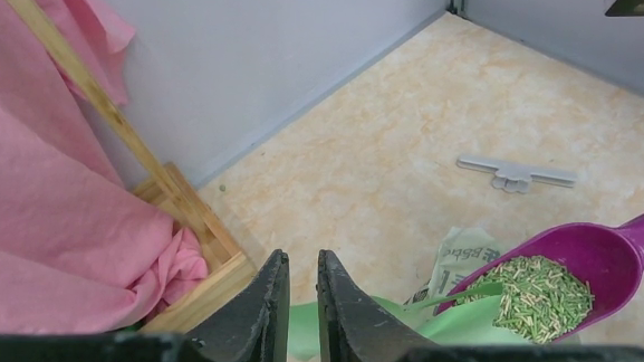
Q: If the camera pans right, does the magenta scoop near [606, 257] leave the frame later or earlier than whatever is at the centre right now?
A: later
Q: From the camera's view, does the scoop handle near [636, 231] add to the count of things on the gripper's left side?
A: no
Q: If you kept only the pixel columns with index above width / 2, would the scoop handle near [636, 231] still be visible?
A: yes
